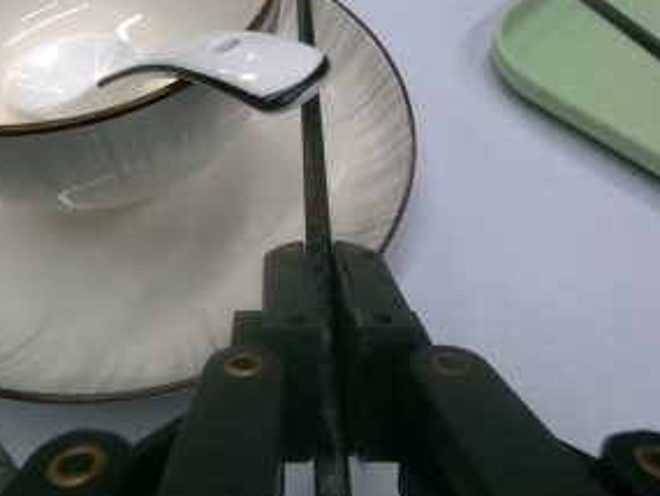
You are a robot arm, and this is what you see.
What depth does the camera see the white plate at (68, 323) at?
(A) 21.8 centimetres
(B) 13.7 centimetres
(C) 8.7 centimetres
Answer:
B
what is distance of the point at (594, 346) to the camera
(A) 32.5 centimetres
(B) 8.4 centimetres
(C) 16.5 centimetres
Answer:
C
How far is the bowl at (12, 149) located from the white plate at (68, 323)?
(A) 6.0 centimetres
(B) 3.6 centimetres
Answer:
A
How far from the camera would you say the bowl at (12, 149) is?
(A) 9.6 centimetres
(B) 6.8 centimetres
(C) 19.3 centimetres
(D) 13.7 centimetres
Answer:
A
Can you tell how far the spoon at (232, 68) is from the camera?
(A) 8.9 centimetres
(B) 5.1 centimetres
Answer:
A
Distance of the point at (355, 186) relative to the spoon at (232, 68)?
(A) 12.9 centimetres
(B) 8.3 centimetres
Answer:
B
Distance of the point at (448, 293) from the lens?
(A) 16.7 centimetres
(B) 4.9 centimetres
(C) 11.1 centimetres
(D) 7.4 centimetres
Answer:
A
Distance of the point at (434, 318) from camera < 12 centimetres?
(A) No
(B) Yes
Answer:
A
